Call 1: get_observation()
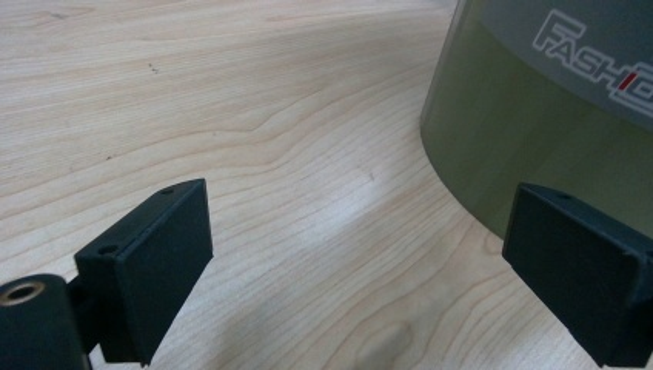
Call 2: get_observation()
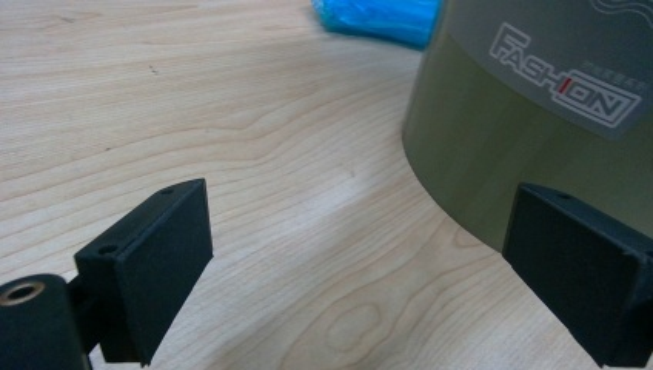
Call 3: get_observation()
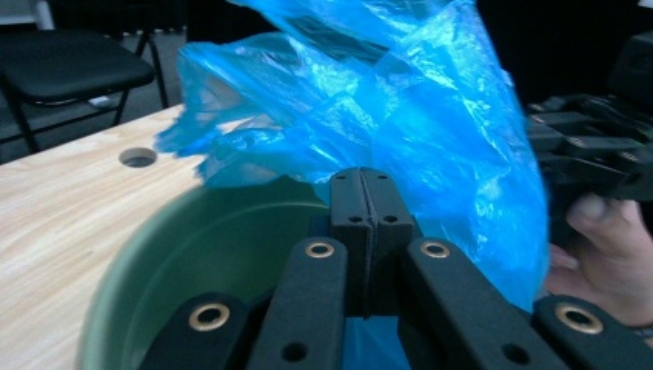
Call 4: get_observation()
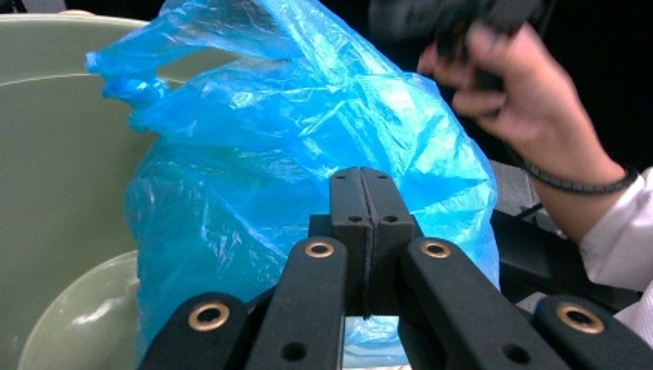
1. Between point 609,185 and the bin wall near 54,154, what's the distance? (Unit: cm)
~44.2cm
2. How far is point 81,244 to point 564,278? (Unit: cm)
~45.2cm
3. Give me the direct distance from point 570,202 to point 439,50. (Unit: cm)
~20.0cm
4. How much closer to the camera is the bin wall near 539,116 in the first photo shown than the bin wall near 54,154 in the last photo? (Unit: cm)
9.2cm
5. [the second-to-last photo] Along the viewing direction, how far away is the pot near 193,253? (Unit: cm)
~21.4cm
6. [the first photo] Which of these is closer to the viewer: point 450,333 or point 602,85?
Point 602,85
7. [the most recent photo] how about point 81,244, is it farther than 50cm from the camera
No
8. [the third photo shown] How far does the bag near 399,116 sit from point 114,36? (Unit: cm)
~237.6cm
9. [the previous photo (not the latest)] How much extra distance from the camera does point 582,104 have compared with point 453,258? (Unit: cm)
~12.0cm
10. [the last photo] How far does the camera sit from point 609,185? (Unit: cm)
~30.5cm
